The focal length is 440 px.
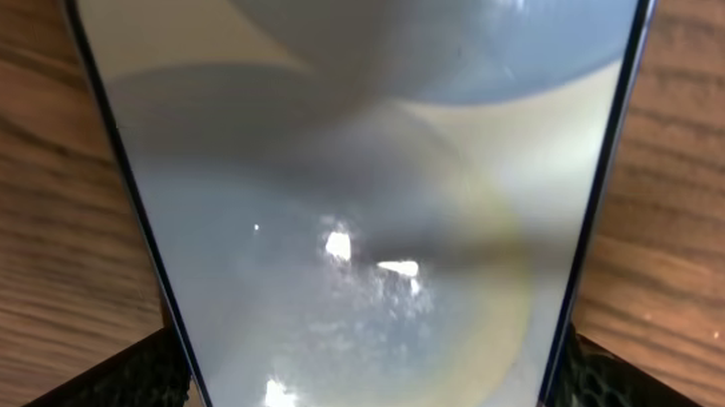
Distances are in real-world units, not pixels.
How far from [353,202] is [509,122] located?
0.029 m

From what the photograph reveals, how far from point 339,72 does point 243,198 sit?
0.027 meters

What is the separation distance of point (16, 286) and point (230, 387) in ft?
0.159

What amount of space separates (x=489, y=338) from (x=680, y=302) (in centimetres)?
4.3

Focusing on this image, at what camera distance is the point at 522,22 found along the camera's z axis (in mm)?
61

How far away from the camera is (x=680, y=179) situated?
0.253ft

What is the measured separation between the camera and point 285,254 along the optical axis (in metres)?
0.081

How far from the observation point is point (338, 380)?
0.317 feet

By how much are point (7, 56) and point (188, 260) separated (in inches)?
1.67

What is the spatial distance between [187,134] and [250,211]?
0.016 m

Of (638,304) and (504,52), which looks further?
(638,304)

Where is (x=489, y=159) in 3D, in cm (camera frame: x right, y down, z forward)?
(2.1, -0.7, 7.1)

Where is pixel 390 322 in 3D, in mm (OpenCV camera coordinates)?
(6, 24, 88)

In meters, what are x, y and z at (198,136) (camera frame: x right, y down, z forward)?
(-0.026, -0.011, 0.070)

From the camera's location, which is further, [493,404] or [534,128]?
[493,404]

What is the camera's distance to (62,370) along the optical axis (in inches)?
4.05

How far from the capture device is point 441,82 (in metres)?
0.065

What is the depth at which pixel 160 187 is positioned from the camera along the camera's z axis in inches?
2.95

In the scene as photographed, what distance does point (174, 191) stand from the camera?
0.075 meters

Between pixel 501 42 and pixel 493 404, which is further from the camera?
pixel 493 404

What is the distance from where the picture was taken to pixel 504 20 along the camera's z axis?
0.061m
